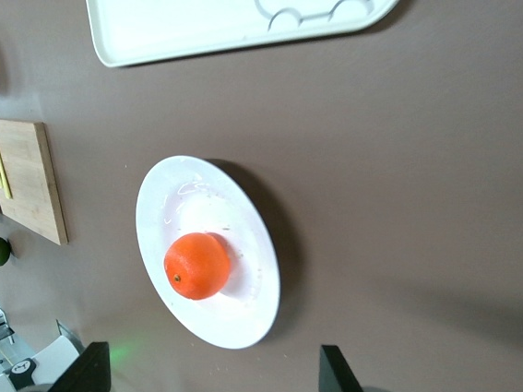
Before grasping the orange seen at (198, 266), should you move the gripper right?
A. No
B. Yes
A

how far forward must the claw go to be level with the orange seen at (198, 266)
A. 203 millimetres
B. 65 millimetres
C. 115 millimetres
A

